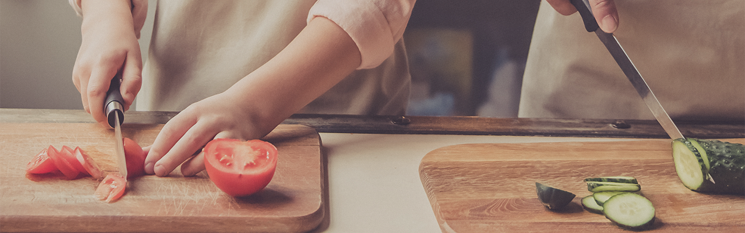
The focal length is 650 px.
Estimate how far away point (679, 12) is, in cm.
83.9
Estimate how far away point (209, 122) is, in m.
0.60
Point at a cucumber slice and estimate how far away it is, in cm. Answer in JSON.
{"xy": [612, 186], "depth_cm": 58.3}
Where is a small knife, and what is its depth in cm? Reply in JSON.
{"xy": [116, 119], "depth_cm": 58.2}
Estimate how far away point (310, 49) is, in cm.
66.2
